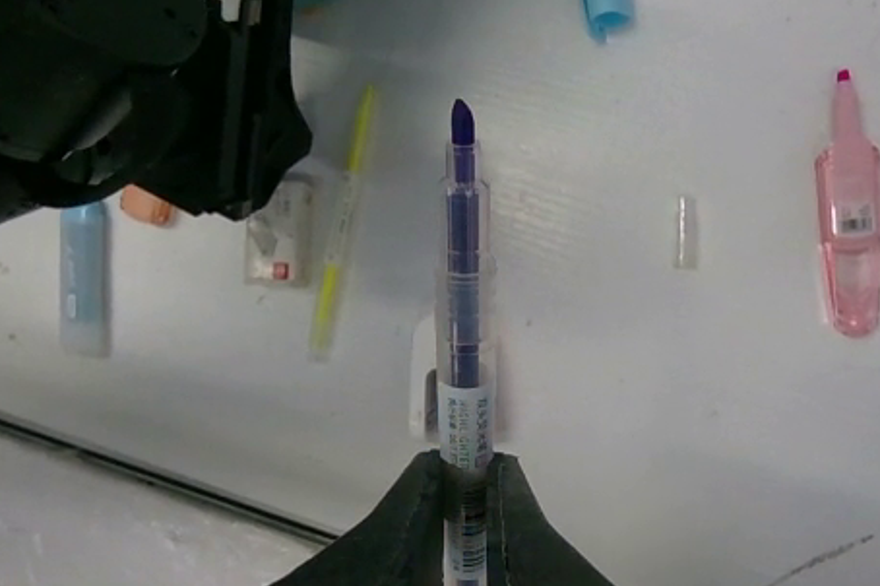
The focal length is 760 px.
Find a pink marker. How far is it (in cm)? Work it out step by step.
Location: (848, 167)
Edges: (843, 70), (859, 336)
Apparent size = sqrt((859 - 843)^2 + (336 - 70)^2) = 266 px
Actual size: about 11.9 cm
Distance = focal length * actual size / apparent size = 760 * 11.9 / 266 = 34.0 cm
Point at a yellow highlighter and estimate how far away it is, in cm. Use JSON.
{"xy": [351, 181], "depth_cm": 39.2}
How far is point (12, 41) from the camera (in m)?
0.166
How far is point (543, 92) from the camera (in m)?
0.369
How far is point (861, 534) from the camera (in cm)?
36.1
